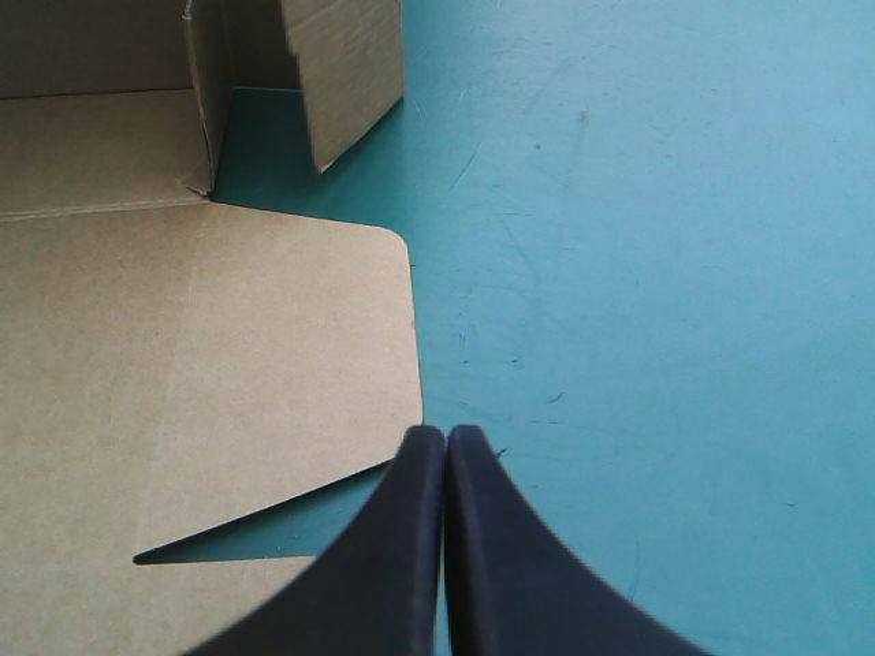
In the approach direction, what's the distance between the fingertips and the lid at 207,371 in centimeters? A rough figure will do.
14 cm.

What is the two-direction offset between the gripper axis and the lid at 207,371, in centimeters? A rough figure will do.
10 cm to the left; 5 cm down.

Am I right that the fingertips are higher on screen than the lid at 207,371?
No.

